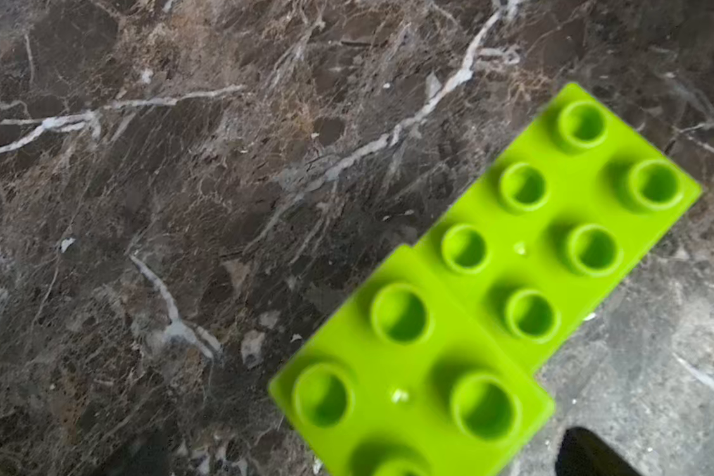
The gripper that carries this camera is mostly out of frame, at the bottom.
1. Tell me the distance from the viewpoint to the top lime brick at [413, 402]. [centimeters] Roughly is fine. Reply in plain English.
From where the picture was taken, the top lime brick at [413, 402] is about 6cm away.
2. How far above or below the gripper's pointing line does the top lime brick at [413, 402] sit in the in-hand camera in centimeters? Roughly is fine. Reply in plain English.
On the wrist cam picture, the top lime brick at [413, 402] is away from where the fingers aim, vertically, by 4cm up.
